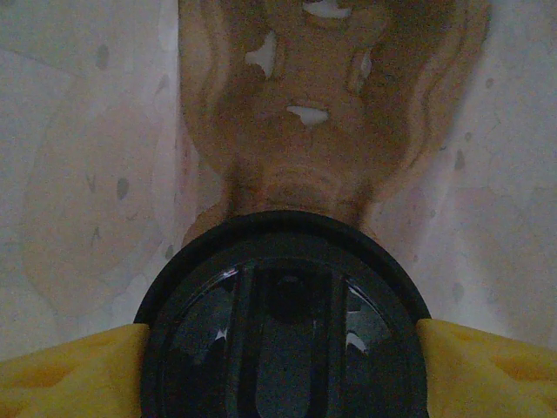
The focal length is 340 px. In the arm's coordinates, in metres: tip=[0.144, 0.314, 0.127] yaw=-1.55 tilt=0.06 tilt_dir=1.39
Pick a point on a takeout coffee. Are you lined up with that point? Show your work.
Takeout coffee: pixel (283, 348)
Spot straight below the gripper: (283, 338)
Gap right in the image ≈ 0.000 m
Gap up in the image ≈ 0.002 m
Image right, in the arm's axes = (cos(yaw), sin(yaw)) = (cos(-1.55), sin(-1.55)) = (0.021, -1.000)
Image up, in the arm's axes = (-sin(yaw), cos(yaw)) = (1.000, 0.021)
Move = gap right × image right + gap up × image up = 0.000 × (0.021, -1.000) + 0.002 × (1.000, 0.021) = (0.002, 0.000) m
Target = tip + move = (0.144, 0.314) + (0.002, 0.000) = (0.146, 0.314) m
Distance to move = √(0.002² + 0.000²) = 0.002 m
Lined up (within 0.02 m)? 0.002 < 0.02, so yes
